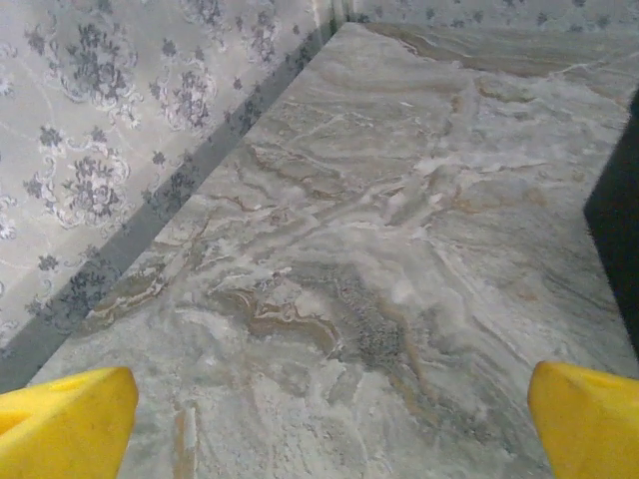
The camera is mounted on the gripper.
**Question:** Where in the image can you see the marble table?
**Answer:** [399, 250]

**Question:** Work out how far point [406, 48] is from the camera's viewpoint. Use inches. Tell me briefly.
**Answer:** From the viewpoint of this photo, point [406, 48] is 15.5 inches away.

